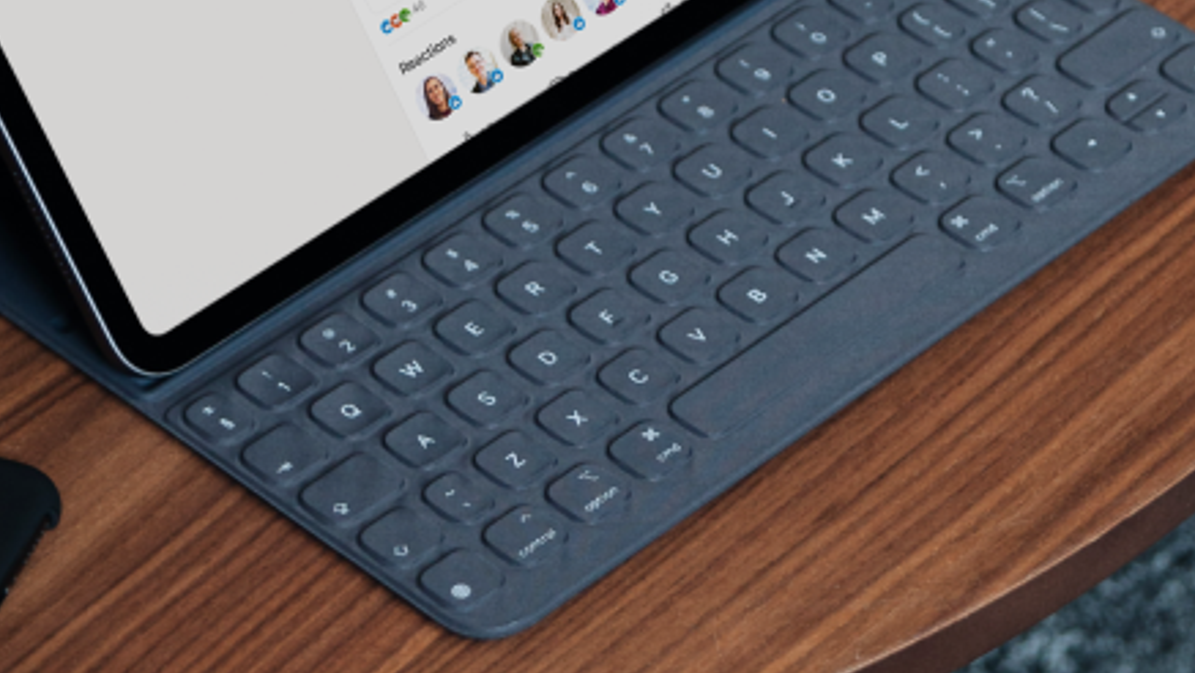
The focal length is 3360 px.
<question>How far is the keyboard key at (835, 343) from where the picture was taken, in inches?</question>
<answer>Close to 27.3 in.</answer>
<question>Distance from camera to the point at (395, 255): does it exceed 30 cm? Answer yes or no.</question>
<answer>Yes.</answer>
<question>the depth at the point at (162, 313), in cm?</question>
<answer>Roughly 70.3 cm.</answer>
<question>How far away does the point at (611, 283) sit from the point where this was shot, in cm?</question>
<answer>Roughly 71.4 cm.</answer>
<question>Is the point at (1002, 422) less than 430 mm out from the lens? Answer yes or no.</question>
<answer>No.</answer>
